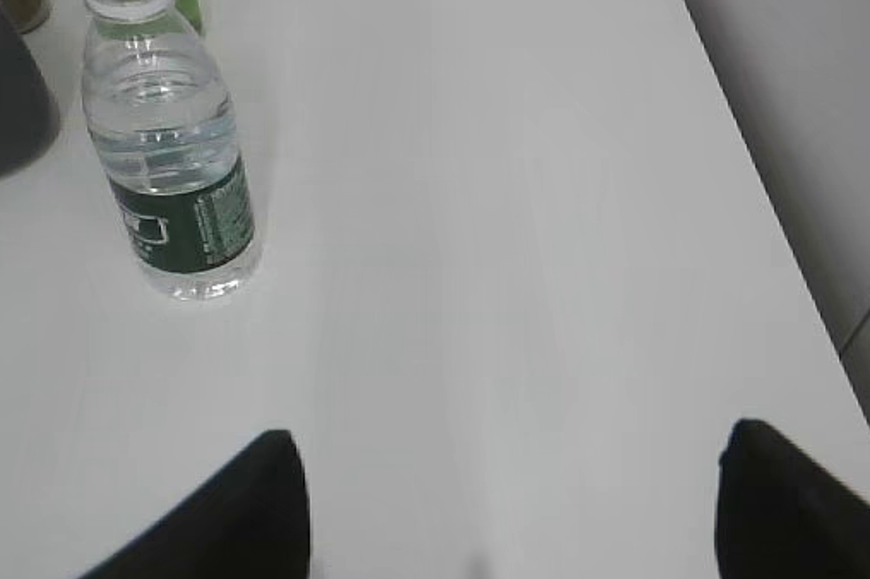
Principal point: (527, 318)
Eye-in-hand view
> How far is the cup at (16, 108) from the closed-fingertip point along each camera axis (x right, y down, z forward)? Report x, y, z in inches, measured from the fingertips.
[-10.3, -5.2, 12.4]
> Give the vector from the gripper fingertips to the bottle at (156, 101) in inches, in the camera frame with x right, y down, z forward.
[-5.7, -4.4, 8.4]
